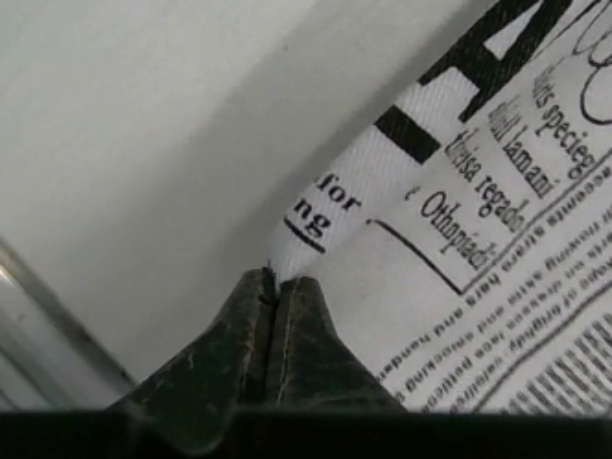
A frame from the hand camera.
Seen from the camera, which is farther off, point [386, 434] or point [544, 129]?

point [544, 129]

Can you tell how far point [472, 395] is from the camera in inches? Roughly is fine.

7

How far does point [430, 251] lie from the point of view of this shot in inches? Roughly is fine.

7

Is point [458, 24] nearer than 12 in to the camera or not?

yes

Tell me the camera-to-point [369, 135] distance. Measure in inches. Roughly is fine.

7

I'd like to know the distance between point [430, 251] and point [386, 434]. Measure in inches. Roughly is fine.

6

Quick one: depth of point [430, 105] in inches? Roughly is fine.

7

